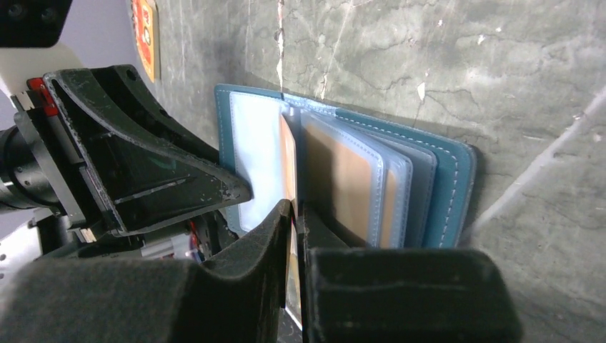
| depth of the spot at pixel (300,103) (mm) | 149 |
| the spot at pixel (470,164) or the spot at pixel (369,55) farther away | spot at pixel (369,55) |
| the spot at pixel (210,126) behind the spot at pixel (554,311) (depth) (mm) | 201 |
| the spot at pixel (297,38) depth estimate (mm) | 139 |
